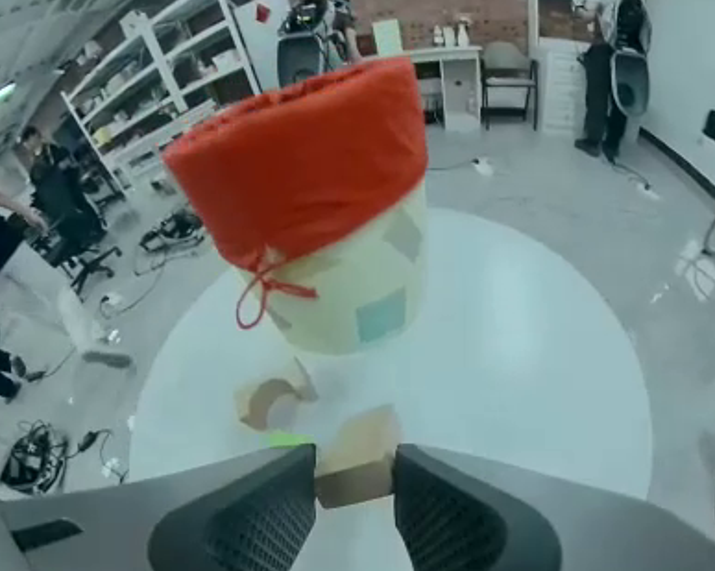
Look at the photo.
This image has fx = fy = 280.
What is the Euclidean distance between the spot at pixel (557, 76) and the spot at pixel (497, 183) (feet)? Return JSON.
Answer:
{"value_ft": 4.3}
What is the Euclidean distance between the spot at pixel (494, 135) and the spot at pixel (178, 259) (feet)? Return JSON.
Answer:
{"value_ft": 8.8}
What is the Euclidean distance between the spot at pixel (165, 87) and the spot at pixel (111, 265) (feet)? Return JSON.
Answer:
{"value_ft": 6.8}
For this image, determine the depth of the spot at pixel (165, 87). Answer in feet. Return JSON.
Answer:
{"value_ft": 8.1}
depth of the spot at pixel (494, 135)
Answer in feet. Return JSON.
Answer:
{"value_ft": 7.0}
